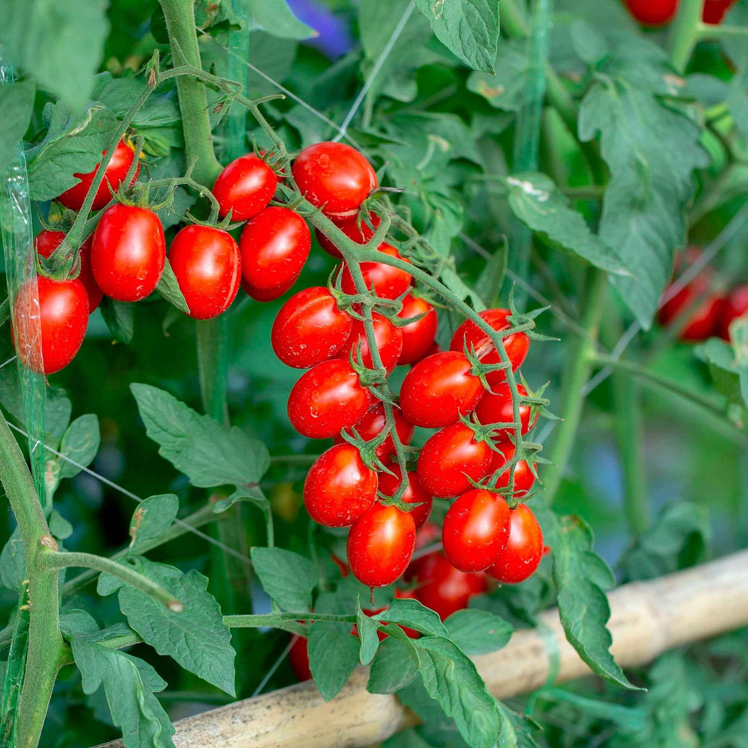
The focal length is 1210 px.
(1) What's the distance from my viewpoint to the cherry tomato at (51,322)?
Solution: 41.6cm
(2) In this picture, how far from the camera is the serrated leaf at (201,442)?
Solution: 49.4cm
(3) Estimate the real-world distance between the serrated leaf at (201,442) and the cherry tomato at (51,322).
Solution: 9.9cm
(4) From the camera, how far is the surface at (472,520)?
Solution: 43.9cm
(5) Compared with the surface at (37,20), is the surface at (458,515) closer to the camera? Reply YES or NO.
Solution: NO
